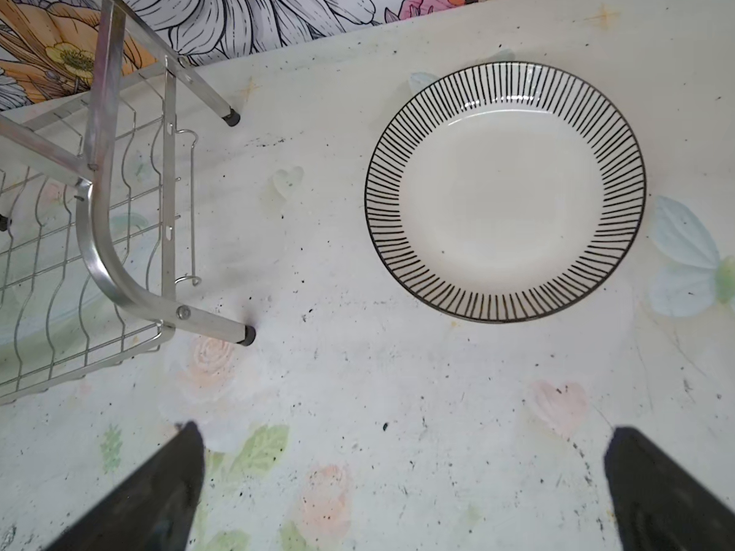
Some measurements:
[request] In comparison with the black-striped plate at pixel <505, 188>, is the rack at pixel <55, 203> positioned left or right in the photo?
[reply] Left.
[request] Would a finger opening of 50 cm be too small for the black-striped plate at pixel <505, 188>? Yes or no?
[reply] No.
